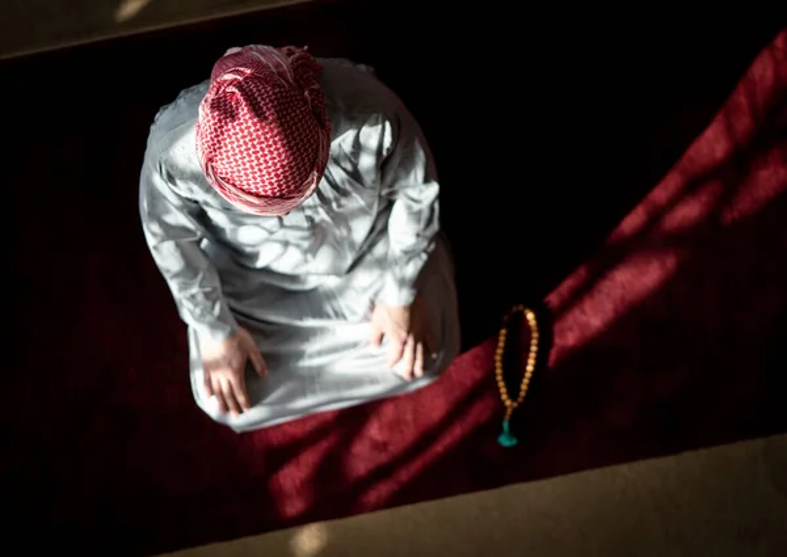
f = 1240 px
> What is the longest measurement of the bead string @ (525, 378)?
1 ft
> How far away from the viewer does the red and white keffiyeh @ (264, 129) sit?
A) 13 ft
B) 6 ft
B
> Quick one: depth of the bead string @ (525, 378)?
A) 9 ft
B) 2 ft
C) 4 ft
A
> Confirm or deny: the bead string @ (525, 378) is wider than 0.5 ft.
A) No
B) Yes
A
